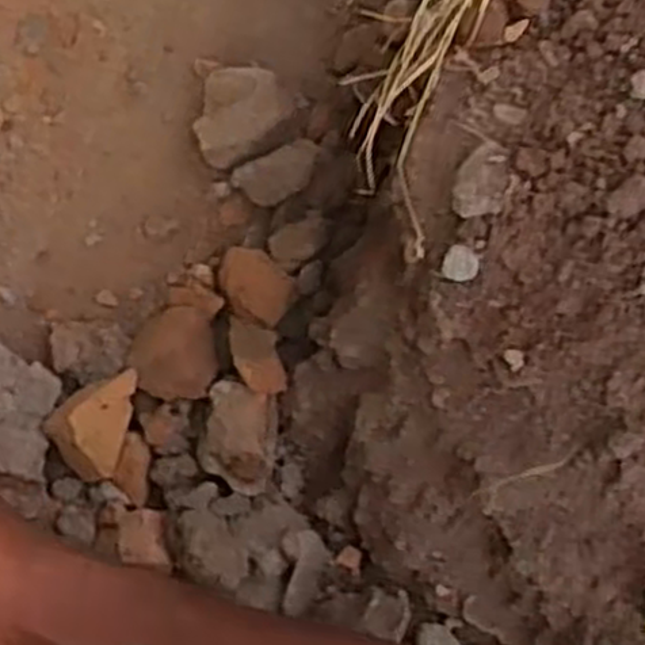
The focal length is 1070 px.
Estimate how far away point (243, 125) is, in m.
0.688
